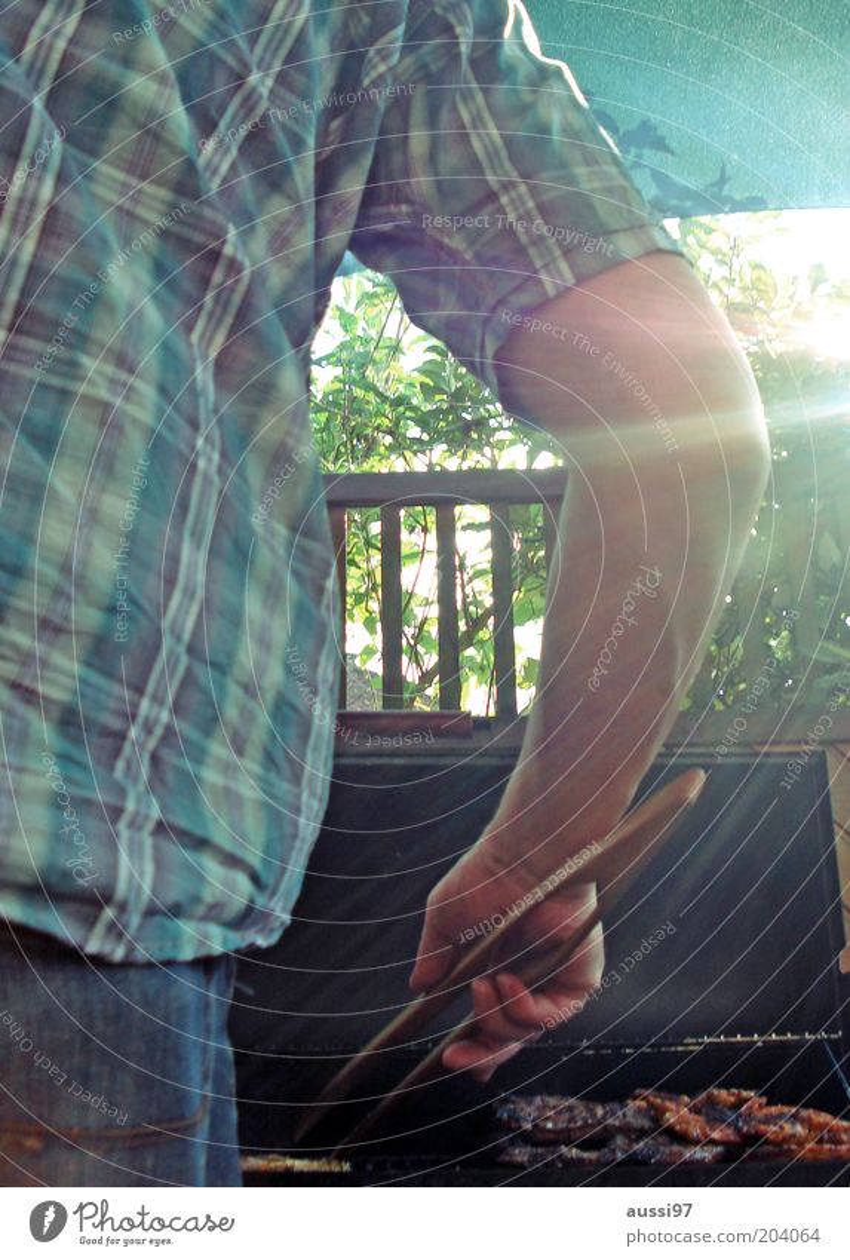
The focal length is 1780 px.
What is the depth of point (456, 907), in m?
3.17
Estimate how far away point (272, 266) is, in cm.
246.5
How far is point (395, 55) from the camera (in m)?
2.60
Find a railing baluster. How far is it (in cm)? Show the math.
Position in the image: (503, 612)
Edges: (500, 508), (506, 716)
Size in pixels = √((506 − 500)² + (716 − 508)²) = 208 px
Real size ≈ 40.0 cm
Distance from the camera = focal length × real size ÷ size in pixels = 1780 × 40.0 ÷ 208 = 342.3 cm
